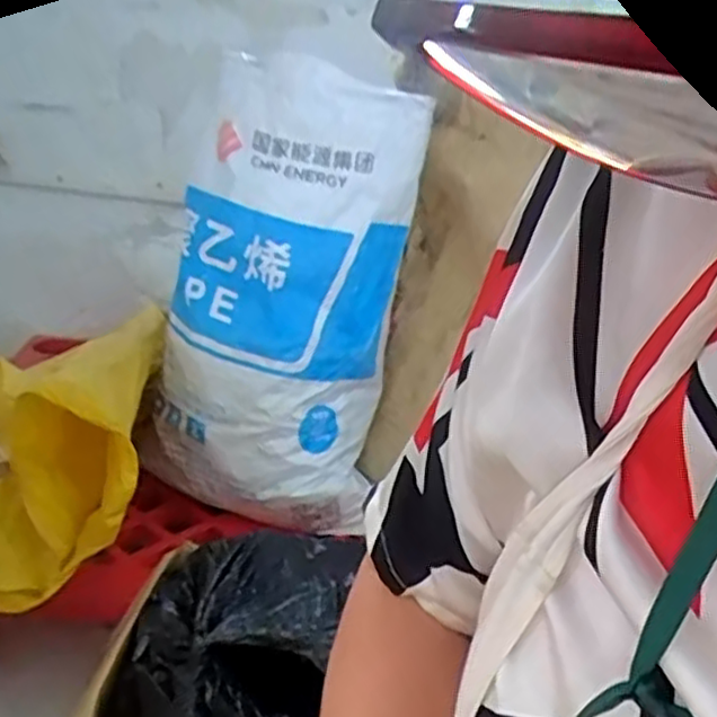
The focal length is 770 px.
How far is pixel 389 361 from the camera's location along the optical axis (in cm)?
131.8

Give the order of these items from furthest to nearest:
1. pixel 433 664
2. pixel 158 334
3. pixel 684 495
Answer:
pixel 158 334
pixel 433 664
pixel 684 495

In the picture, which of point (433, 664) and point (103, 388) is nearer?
point (433, 664)

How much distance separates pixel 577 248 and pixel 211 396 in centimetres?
98.4

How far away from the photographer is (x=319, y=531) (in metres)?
1.261

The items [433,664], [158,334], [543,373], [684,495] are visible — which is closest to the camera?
[684,495]

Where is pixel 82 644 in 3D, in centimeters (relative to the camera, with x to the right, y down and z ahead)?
(-40.4, 41.9, 112.3)

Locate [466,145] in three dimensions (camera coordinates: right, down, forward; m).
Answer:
(0.168, -0.331, 1.193)

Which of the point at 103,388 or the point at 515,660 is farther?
the point at 103,388

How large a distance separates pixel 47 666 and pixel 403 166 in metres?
0.885

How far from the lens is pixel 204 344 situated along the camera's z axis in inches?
45.46

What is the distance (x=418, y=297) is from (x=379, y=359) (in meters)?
0.188

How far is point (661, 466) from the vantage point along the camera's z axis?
0.724 ft

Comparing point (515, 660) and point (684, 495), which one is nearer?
point (684, 495)

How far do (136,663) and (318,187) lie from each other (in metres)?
0.674

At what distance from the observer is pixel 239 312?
117.3cm

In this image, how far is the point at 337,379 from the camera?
47.58 inches

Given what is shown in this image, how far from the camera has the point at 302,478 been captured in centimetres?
121.0

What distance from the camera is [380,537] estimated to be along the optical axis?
1.284 ft

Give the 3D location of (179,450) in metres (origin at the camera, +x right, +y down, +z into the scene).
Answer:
(-0.288, 0.148, 1.236)

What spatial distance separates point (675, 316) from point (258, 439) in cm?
99.5

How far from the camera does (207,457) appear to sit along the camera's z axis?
3.984 ft

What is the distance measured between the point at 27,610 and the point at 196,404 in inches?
14.41
